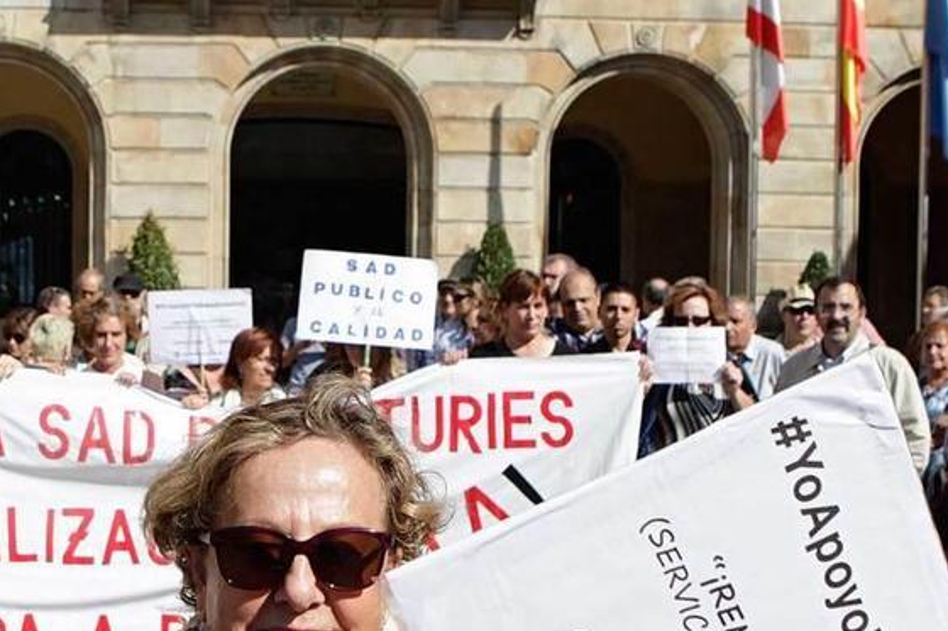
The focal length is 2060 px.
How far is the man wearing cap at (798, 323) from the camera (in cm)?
1109.4
